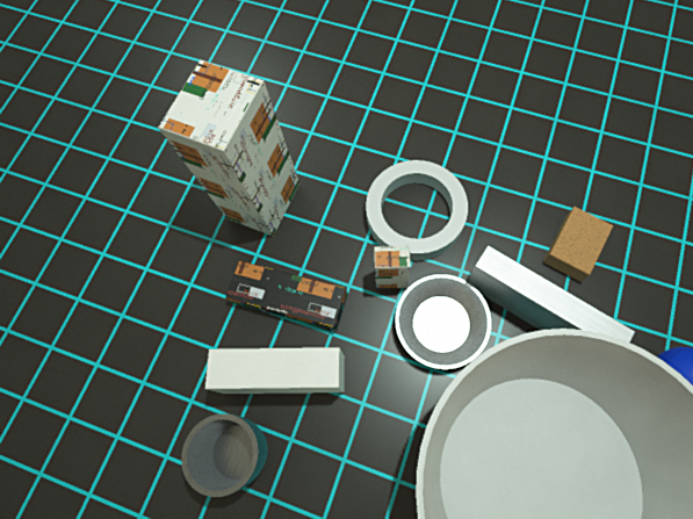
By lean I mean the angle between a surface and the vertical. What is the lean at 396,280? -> 0°
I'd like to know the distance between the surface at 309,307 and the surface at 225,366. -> 9.8 centimeters
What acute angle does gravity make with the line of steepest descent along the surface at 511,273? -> 90°
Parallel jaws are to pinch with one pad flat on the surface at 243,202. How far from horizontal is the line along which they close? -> 0°
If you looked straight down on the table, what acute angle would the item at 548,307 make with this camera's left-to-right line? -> 35°
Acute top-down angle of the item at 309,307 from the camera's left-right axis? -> 16°
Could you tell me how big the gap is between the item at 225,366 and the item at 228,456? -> 2.1 centimeters
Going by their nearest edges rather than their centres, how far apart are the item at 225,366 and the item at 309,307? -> 2.5 centimeters
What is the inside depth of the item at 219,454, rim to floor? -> 5.6 centimeters
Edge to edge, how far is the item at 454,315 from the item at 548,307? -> 0.4 centimeters
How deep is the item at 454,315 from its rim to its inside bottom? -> 1.8 centimeters
